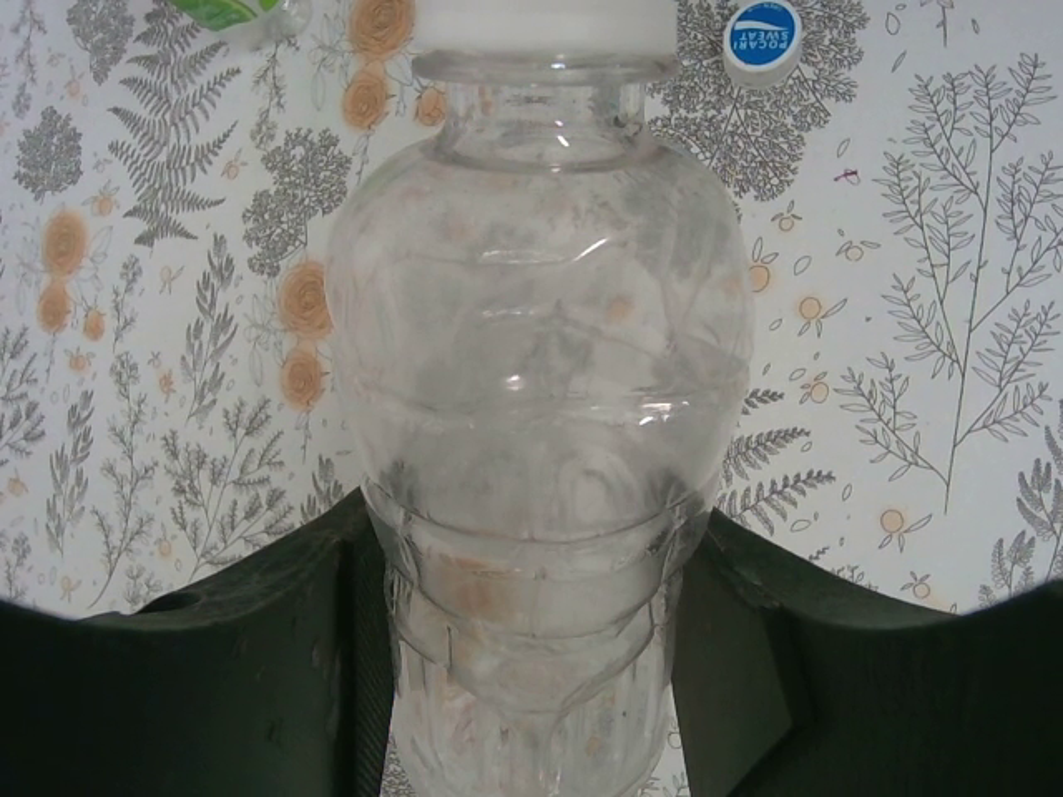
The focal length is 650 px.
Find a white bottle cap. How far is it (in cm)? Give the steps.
Pixel: (761, 37)
Edge pixels: (723, 44), (799, 44)
Apparent size = 799 - 723 = 76 px
Real size: about 2.9 cm
Distance from the camera = focal length * real size / apparent size = 650 * 2.9 / 76 = 24.8 cm
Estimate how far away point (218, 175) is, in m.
0.365
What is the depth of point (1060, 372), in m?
0.232
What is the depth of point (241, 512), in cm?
36.1
